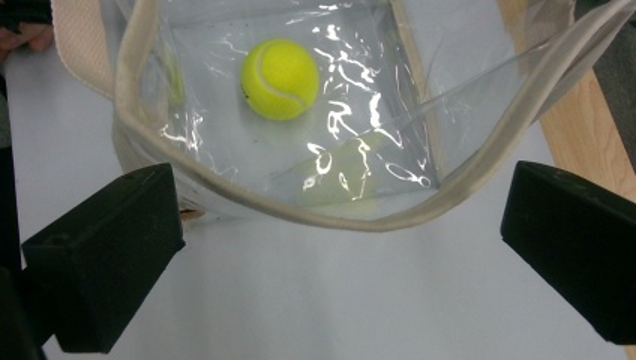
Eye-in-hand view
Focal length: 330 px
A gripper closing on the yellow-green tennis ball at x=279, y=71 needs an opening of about 6.4 cm.
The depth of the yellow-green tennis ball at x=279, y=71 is 25.5 cm.
